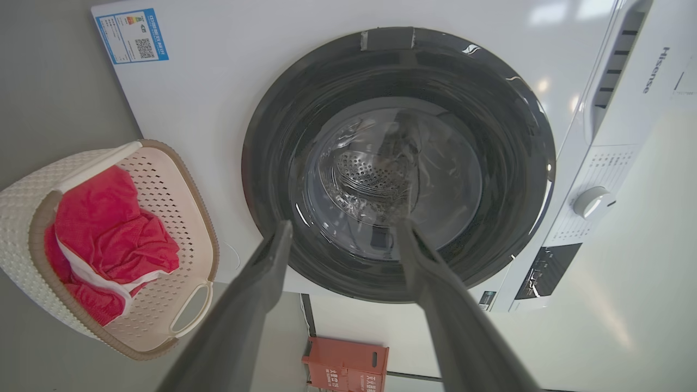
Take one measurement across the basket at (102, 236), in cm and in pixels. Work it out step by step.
True size: about 31.4 cm
Opposite edges: (67, 157), (156, 357)
Size in pixels = sqrt((156 - 67)^2 + (357 - 157)^2) = 219 px
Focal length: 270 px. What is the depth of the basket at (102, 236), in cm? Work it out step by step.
Depth = focal length * true size / size in pixels = 270 * 31.4 / 219 = 38.7 cm
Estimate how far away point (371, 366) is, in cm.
156.7
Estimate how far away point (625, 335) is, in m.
1.021
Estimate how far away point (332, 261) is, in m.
0.530
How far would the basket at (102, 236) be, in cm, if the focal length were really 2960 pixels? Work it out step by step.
Depth = focal length * true size / size in pixels = 2960 * 31.4 / 219 = 424.4 cm
